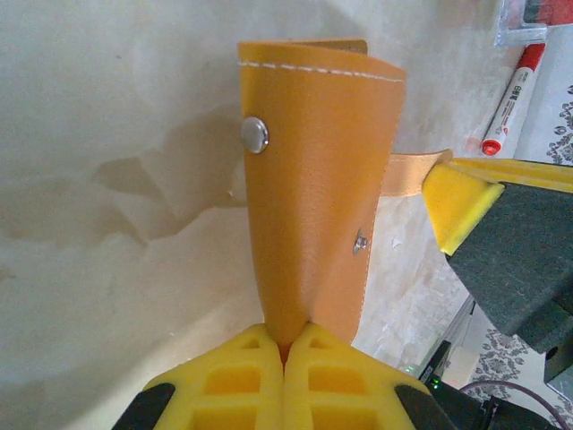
[request] I need to point straight at the marker at pixel (517,94). How much left/right, how much up/down (cm)?
[reply] right: 22.5, up: 3.2
[request] How far into the scene is the marker at pixel (517,94), counting from the camera (cm)? Just the number.
[reply] 33.5
